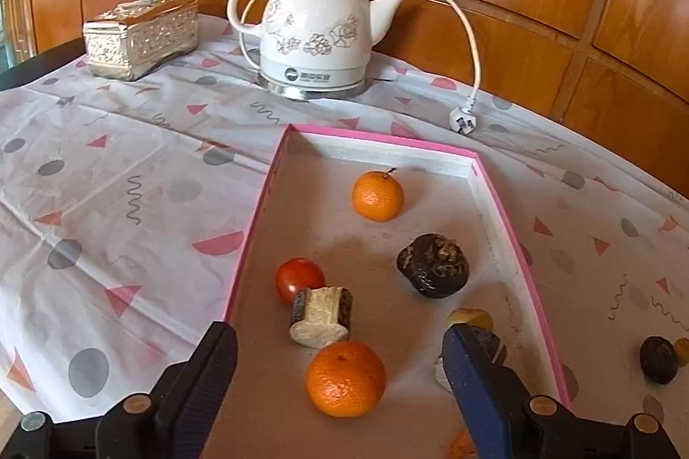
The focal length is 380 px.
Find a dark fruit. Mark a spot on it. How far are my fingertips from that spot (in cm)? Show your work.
Where the fingertips would meet: at (337, 325), depth ≈ 13.1 cm
Dark fruit: at (432, 265), depth ≈ 23.7 cm
Forward = object depth - fingertip depth = 23.7 - 13.1 = 10.6 cm
Right of the fingertips ≈ 6.1 cm
Down from the fingertips ≈ -1.0 cm
Total distance = √(forward² + right² + down²) = √(10.6² + 6.1² + (-1.0)²) = 12.3 cm
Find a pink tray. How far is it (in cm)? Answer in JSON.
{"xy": [249, 248], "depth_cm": 23.0}
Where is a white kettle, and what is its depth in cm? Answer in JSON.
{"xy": [314, 43], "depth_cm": 41.1}
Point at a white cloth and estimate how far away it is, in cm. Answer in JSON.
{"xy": [106, 192], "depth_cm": 28.6}
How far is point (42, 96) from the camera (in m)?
0.420
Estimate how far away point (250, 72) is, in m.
0.503
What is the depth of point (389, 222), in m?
0.297
